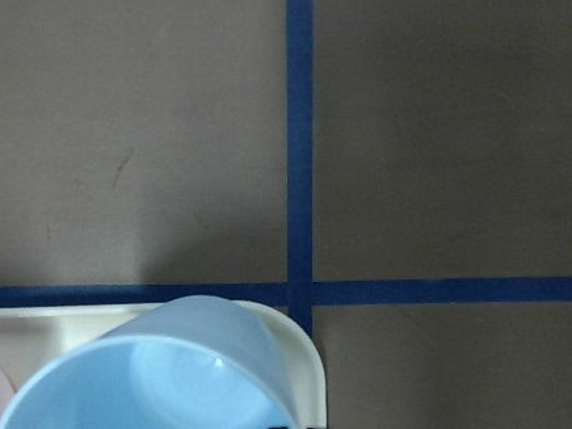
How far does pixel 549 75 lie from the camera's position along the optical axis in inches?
9.39

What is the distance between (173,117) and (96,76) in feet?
0.107

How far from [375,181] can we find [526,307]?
0.261 ft

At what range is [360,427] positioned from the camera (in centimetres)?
24.8

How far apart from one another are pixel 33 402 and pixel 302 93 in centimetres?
14.4

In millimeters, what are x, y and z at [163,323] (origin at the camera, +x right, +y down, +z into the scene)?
(-33, 30, 163)

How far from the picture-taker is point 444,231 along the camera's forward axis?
0.242m

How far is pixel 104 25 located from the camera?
0.753ft

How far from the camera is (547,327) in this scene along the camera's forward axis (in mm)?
247

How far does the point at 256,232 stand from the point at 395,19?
0.096 m

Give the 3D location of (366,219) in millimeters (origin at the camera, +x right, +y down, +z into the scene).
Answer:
(32, 2, 240)

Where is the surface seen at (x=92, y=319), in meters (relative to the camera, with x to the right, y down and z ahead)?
(-0.077, 0.042, 0.237)

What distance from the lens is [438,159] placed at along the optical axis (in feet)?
0.786

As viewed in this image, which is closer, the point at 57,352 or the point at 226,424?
the point at 226,424

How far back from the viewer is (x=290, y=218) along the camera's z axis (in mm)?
239

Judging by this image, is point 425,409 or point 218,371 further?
point 425,409

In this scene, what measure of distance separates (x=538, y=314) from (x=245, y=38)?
15.8 cm

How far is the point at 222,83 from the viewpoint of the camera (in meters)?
0.233

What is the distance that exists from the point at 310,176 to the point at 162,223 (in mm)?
61

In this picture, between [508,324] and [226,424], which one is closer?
[226,424]

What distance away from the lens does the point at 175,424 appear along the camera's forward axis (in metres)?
0.209
